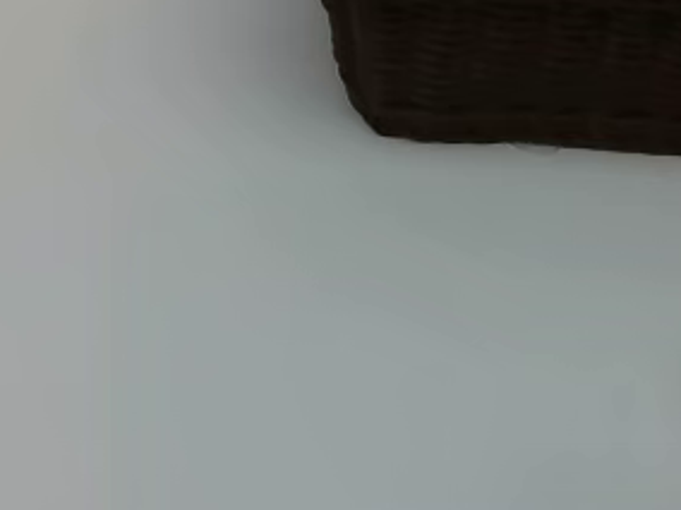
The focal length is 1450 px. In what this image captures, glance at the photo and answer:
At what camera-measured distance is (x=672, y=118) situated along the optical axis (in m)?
0.60

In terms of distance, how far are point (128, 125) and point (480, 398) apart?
202 mm

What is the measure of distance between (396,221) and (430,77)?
0.190 feet

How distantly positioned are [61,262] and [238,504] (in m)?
0.13

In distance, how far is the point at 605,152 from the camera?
61.5 cm

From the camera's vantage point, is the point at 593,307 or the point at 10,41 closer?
the point at 593,307

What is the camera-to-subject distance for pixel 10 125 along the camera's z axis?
0.62 meters

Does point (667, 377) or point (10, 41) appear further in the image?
point (10, 41)

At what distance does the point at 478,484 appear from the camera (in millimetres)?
492

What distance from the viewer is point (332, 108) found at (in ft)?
2.07

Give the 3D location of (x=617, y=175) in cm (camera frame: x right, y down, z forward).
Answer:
(11.5, -3.3, 60.6)

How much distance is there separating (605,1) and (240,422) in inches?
7.94

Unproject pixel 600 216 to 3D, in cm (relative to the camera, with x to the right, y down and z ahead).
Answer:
(10.5, -1.6, 58.8)

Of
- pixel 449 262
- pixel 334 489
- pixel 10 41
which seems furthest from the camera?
pixel 10 41

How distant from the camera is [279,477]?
1.615ft

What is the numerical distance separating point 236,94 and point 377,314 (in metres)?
0.14

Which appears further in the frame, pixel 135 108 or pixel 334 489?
pixel 135 108

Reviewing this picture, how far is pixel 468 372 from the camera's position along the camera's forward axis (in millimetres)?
528

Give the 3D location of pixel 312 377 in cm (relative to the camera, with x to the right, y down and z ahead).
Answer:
(-1.0, 4.4, 52.5)

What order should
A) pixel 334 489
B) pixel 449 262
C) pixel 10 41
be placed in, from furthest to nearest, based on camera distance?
pixel 10 41 > pixel 449 262 > pixel 334 489

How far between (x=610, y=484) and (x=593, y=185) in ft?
0.50

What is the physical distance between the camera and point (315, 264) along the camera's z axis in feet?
1.85

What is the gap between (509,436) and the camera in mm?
507
